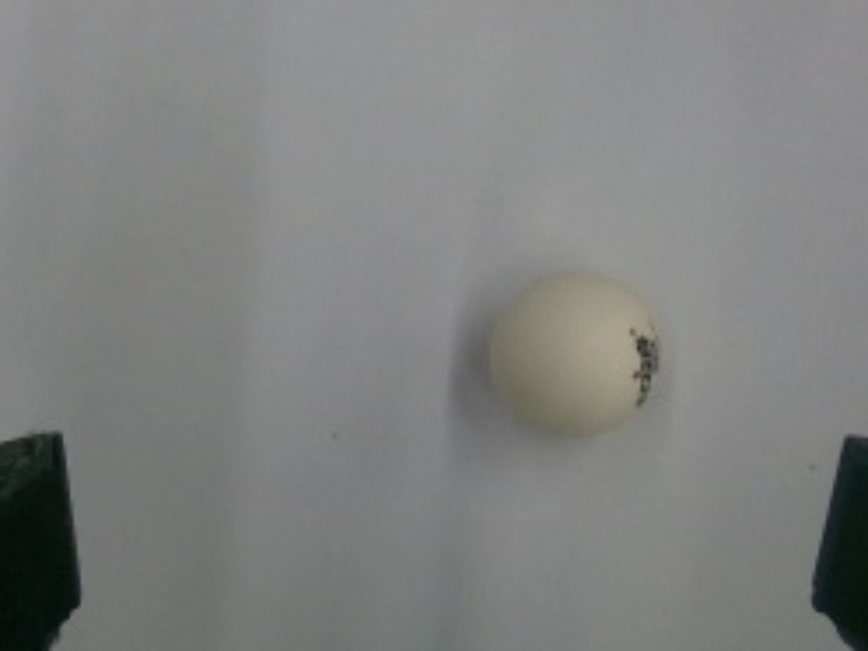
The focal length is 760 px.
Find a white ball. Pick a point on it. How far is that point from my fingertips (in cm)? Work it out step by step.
Where the fingertips would meet: at (443, 460), depth ≈ 11.4 cm
White ball: at (575, 358), depth ≈ 16.9 cm
Forward = object depth - fingertip depth = 16.9 - 11.4 = 5.5 cm
Right of the fingertips ≈ 3.4 cm
Down from the fingertips ≈ -1.9 cm
Distance = √(forward² + right² + down²) = √(5.5² + 3.4² + (-1.9)²) = 6.7 cm
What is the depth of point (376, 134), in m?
0.214
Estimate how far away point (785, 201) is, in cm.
19.9
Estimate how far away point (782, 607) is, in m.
0.200
